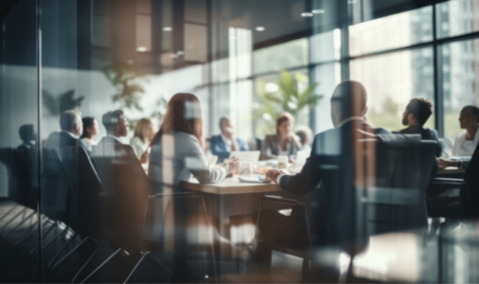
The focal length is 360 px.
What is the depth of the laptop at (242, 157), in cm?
257.2
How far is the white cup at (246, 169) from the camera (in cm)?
237.1
